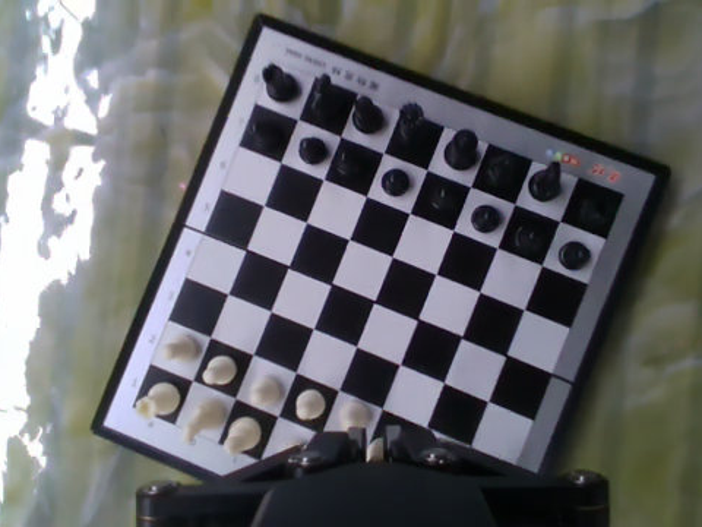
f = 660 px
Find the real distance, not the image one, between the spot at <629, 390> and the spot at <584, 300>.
5.2cm
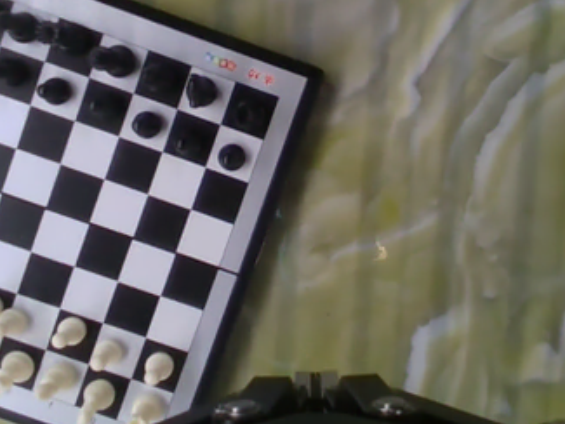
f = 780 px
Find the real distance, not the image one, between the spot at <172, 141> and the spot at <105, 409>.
13.9cm
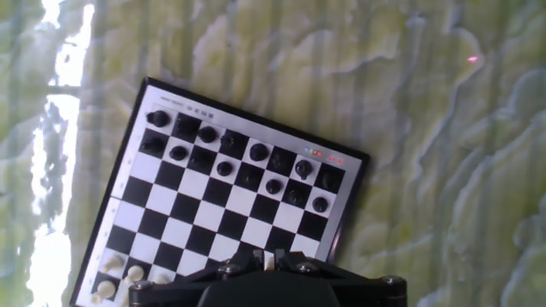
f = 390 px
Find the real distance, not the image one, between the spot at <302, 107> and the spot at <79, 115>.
20.4cm
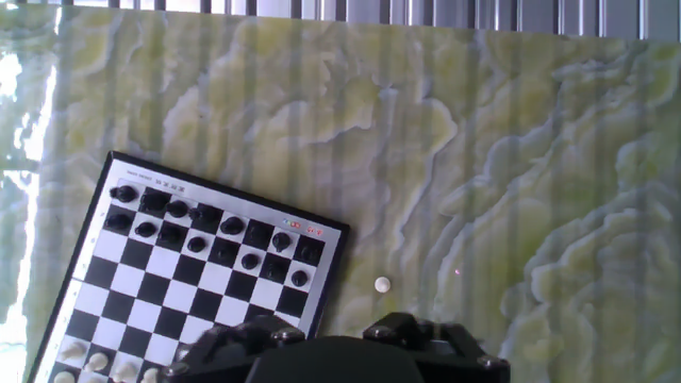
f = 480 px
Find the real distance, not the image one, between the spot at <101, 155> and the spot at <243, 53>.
15.0cm
